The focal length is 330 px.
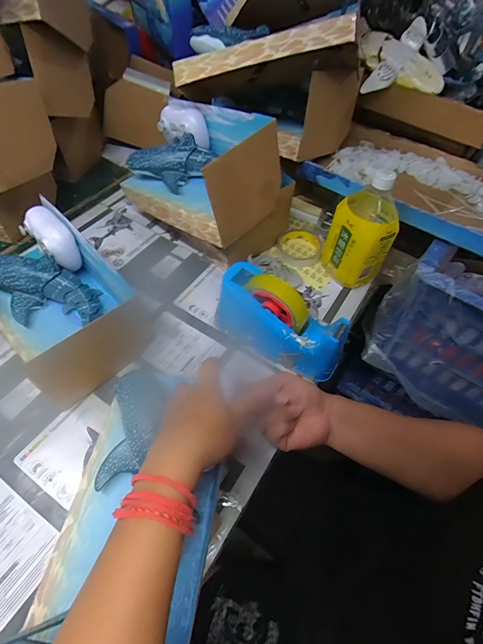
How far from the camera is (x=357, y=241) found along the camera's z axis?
527 mm

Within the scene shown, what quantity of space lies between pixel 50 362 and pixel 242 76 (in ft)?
1.897

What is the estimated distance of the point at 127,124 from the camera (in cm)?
78.1

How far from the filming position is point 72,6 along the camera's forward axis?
583mm

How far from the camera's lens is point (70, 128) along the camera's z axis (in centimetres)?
69.6

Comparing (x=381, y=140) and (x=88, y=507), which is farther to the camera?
(x=381, y=140)

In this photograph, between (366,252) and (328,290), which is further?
(328,290)

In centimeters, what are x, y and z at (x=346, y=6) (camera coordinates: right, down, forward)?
(14.5, -43.6, 45.6)

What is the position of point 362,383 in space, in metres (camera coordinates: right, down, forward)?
(0.308, 0.157, 0.844)

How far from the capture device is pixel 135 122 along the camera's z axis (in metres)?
0.776

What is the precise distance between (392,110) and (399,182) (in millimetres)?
148

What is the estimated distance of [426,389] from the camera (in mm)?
691

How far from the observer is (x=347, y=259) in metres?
0.564

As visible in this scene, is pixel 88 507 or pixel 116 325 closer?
pixel 88 507

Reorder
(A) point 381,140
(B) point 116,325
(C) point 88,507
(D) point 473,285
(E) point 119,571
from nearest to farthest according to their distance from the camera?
(E) point 119,571, (C) point 88,507, (B) point 116,325, (A) point 381,140, (D) point 473,285

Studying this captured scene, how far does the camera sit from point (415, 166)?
24.67 inches

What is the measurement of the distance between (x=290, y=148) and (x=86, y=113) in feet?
1.432

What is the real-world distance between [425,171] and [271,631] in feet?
2.579

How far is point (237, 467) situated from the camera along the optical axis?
1.395ft

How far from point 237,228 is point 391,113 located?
400 millimetres

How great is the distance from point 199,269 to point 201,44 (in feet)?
1.186

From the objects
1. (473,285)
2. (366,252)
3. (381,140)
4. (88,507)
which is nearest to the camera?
(88,507)

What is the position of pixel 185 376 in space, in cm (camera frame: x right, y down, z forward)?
(-8.3, 8.1, 48.8)
